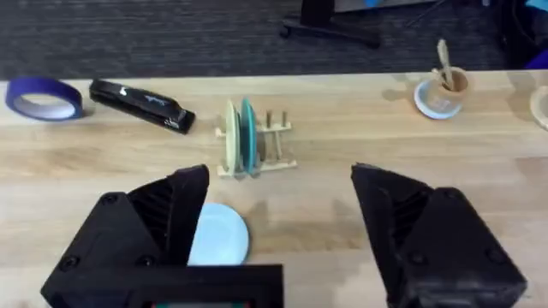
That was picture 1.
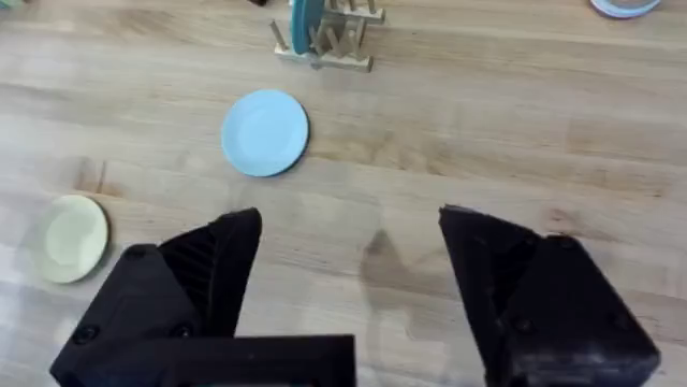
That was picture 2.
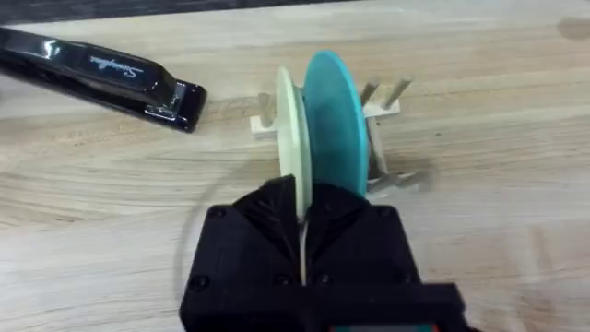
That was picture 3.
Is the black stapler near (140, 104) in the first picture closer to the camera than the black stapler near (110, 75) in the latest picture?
No
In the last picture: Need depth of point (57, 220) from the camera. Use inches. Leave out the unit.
10.5
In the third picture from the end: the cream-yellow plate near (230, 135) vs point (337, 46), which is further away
point (337, 46)
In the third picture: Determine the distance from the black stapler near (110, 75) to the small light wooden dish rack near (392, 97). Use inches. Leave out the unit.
8.3
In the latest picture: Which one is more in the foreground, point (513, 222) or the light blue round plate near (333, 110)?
light blue round plate near (333, 110)
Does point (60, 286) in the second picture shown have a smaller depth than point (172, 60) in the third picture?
No
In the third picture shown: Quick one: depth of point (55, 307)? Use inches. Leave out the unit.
10.1
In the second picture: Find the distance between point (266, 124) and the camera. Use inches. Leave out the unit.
19.8
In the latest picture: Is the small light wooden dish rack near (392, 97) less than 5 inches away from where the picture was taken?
No
